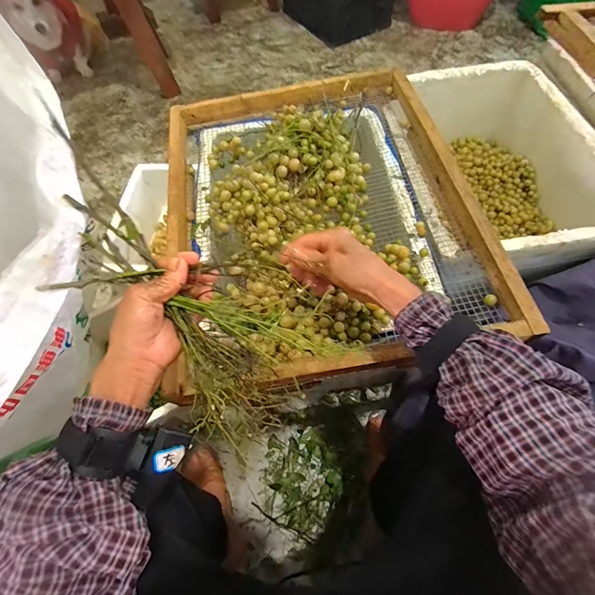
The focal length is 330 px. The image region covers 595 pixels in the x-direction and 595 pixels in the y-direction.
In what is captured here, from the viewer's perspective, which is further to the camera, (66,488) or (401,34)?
(401,34)

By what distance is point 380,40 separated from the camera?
5.326 ft

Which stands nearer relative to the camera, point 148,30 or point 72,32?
point 148,30

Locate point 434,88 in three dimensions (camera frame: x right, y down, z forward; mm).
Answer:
(318, -485, 775)

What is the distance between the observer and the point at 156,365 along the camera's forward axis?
29.2cm

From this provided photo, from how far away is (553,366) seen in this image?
0.254 meters

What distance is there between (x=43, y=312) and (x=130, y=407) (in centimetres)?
10.2

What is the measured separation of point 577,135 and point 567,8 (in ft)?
1.252

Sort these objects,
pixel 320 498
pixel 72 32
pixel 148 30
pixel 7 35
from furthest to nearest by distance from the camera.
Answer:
pixel 72 32 → pixel 148 30 → pixel 320 498 → pixel 7 35

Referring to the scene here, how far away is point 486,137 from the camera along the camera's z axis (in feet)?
3.209

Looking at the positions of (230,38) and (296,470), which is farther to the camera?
(230,38)

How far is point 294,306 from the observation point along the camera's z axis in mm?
464

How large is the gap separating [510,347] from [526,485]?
107mm

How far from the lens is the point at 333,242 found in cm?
36.1

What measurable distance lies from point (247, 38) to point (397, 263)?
72.19 inches

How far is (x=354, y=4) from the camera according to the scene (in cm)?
152.0

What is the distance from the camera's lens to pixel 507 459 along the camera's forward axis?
0.812ft

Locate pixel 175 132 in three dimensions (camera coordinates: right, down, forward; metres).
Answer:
(-0.236, -0.321, 0.647)

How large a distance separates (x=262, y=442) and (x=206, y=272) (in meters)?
0.564

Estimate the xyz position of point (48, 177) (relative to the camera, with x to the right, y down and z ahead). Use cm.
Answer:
(-20.8, -10.0, 27.8)

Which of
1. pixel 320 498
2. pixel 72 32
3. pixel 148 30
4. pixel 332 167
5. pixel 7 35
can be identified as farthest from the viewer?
pixel 72 32

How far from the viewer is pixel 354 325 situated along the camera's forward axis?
0.452 metres

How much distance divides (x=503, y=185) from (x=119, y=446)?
94.7cm
